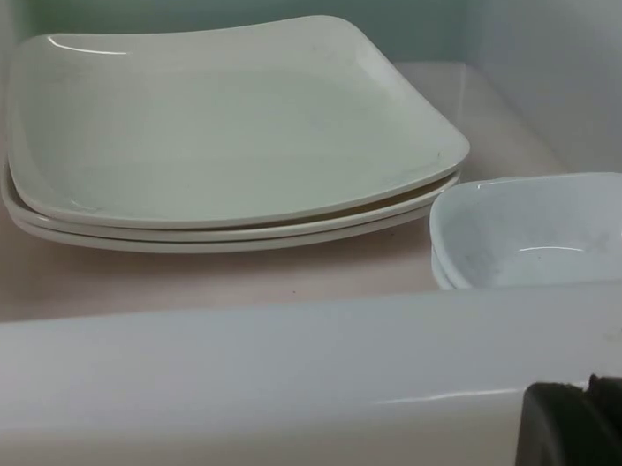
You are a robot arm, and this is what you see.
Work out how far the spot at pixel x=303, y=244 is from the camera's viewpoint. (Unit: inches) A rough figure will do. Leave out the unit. 16
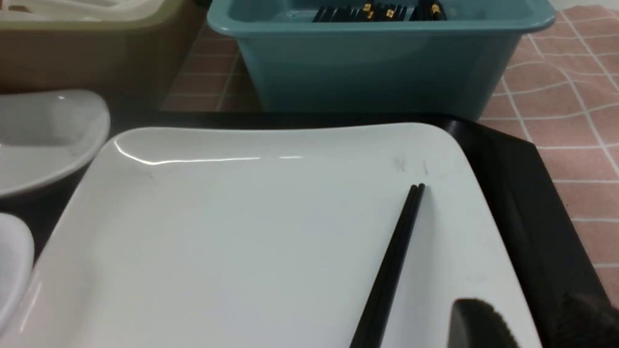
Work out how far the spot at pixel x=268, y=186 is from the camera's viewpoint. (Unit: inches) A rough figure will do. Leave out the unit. 14
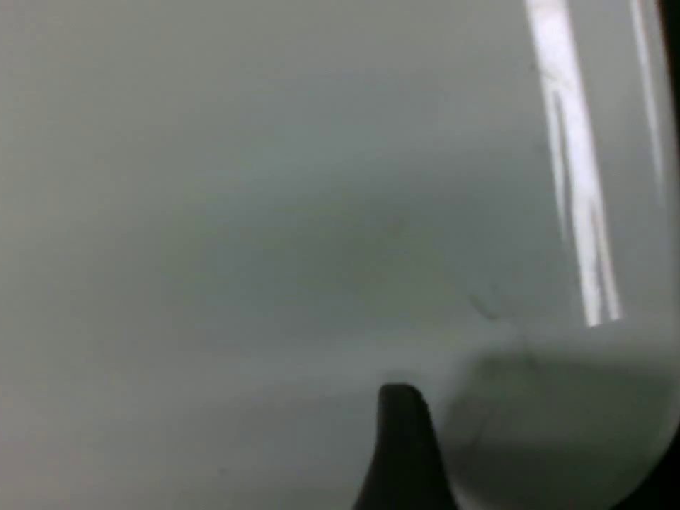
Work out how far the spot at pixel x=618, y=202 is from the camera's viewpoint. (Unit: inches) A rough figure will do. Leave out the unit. 5
